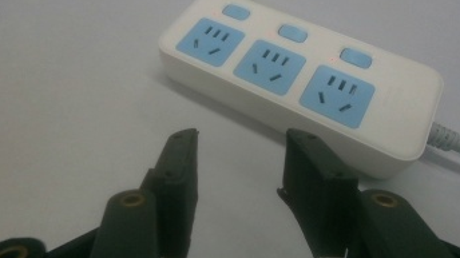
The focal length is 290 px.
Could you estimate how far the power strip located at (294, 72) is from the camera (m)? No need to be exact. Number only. 0.17
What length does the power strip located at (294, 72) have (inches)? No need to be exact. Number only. 6
